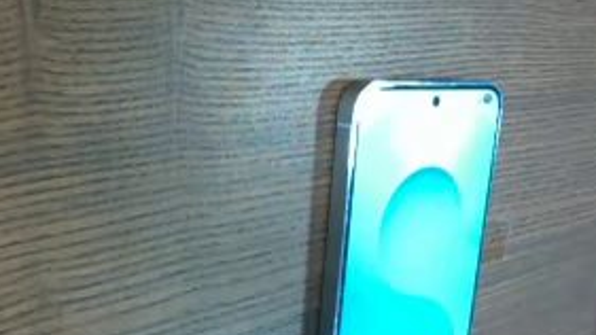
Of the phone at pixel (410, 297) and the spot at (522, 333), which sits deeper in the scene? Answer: The spot at (522, 333).
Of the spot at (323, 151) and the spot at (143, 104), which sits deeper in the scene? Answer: The spot at (323, 151).
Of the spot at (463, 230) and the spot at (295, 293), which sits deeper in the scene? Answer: The spot at (463, 230).
